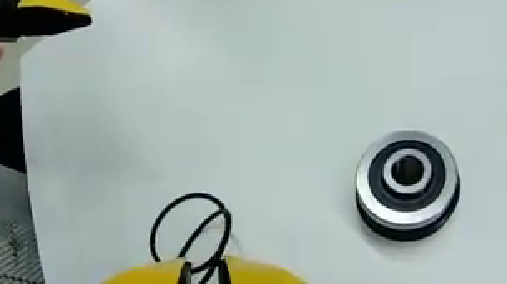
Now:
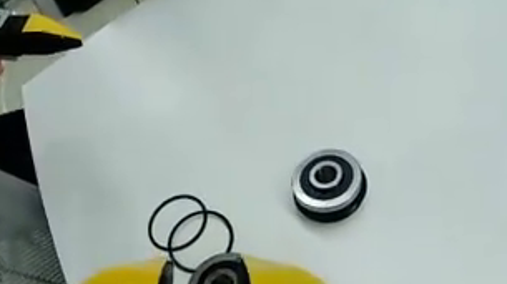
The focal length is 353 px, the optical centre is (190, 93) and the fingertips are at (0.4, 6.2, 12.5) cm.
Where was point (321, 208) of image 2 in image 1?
[401, 224]
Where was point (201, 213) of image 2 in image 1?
[222, 214]
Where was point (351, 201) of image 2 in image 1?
[442, 213]
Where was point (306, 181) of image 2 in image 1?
[378, 181]
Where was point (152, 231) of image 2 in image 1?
[157, 231]
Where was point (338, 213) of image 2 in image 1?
[424, 230]
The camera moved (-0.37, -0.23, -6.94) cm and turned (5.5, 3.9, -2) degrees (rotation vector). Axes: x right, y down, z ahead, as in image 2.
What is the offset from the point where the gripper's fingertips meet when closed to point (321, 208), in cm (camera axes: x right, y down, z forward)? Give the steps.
Match in image 1: (401, 224)
Lens distortion: too large to triangulate
Depth: about 17.2 cm
Right of the camera: about 7.0 cm
Down from the camera: about 6.1 cm
From the fingertips = (right, down, depth) - fingertips = (7.0, 6.1, 17.2) - (0.4, 6.2, 12.5) = (6.6, -0.1, 4.7) cm
If I closed now, would that point be between the fingertips? no
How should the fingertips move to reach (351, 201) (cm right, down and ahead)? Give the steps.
Match in image 1: (442, 213)
Lens distortion: too large to triangulate
Depth: about 17.0 cm
Right of the camera: about 8.7 cm
Down from the camera: about 5.8 cm
From the fingertips = (right, down, depth) - fingertips = (8.7, 5.8, 17.0) - (0.4, 6.2, 12.5) = (8.3, -0.4, 4.5) cm
If I closed now, would that point be between the fingertips? no
